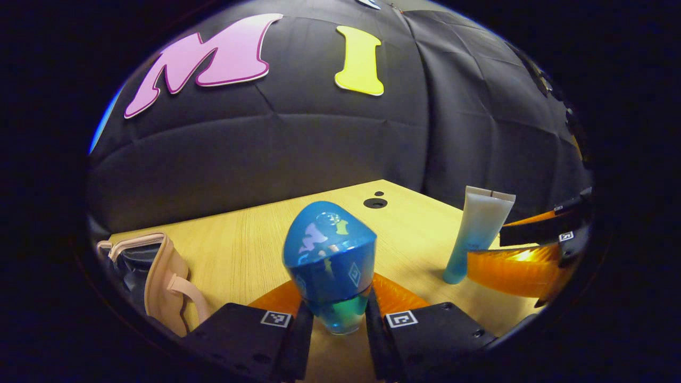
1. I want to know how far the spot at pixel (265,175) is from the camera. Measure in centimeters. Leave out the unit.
34.5
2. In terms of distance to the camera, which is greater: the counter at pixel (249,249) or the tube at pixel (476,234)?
counter
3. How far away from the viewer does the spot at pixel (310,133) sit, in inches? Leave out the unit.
13.8
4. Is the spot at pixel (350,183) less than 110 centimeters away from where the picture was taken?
yes
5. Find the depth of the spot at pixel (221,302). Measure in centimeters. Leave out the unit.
12.6
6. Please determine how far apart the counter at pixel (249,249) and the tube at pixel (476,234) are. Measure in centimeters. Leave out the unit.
30.0
